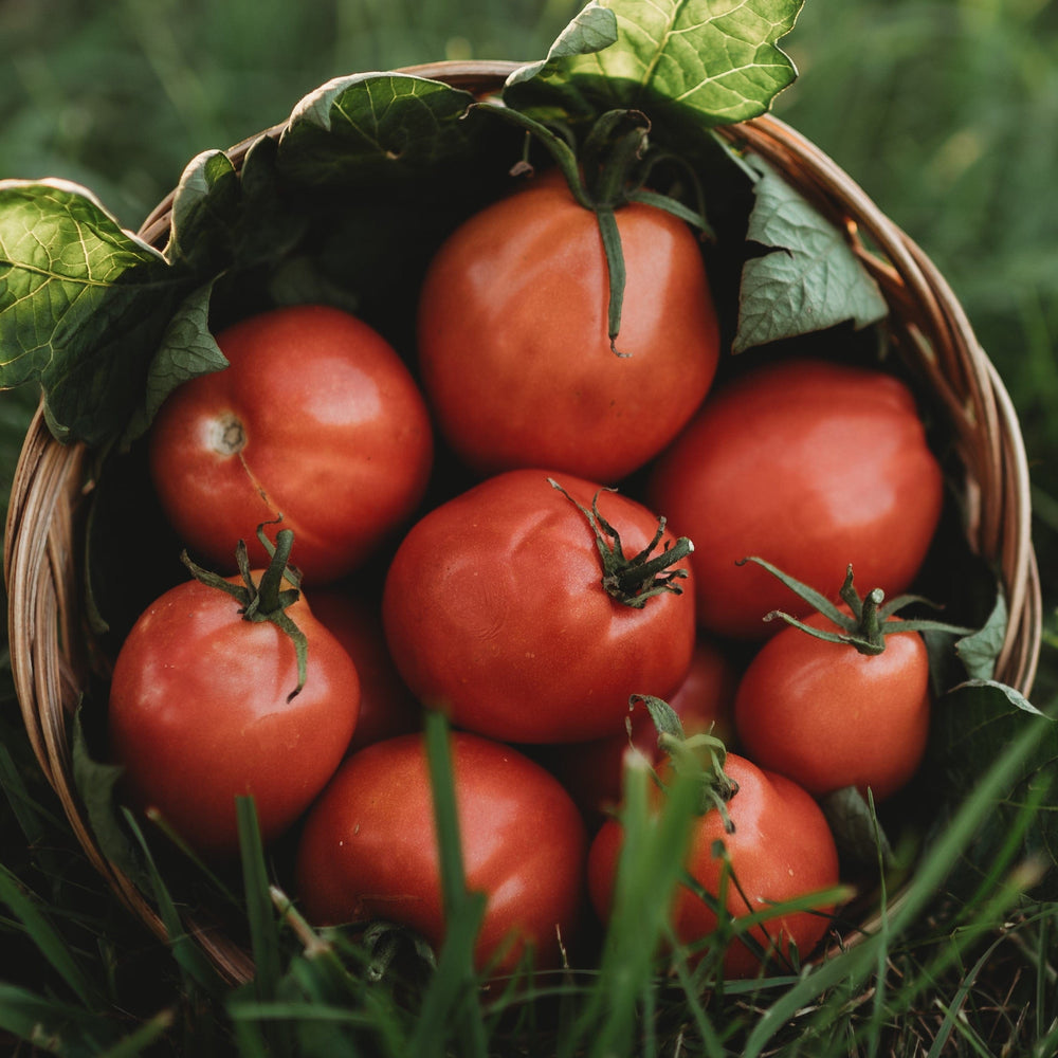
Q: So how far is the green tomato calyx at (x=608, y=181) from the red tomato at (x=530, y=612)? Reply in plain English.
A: roughly 10.3 cm
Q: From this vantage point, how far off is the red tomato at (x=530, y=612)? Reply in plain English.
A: Roughly 31.0 cm from the viewpoint.
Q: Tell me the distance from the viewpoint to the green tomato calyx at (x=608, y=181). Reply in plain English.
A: Its depth is about 33.7 cm.
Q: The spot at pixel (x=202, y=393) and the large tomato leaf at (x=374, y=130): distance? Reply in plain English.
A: Close to 7.1 cm.
